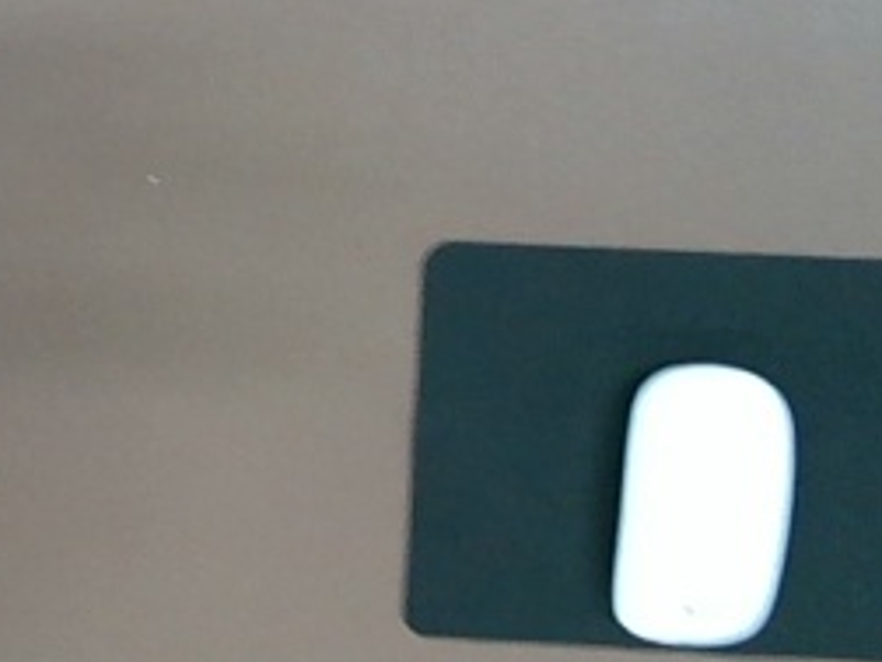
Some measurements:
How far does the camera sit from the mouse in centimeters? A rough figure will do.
50 cm
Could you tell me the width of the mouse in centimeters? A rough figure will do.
6 cm
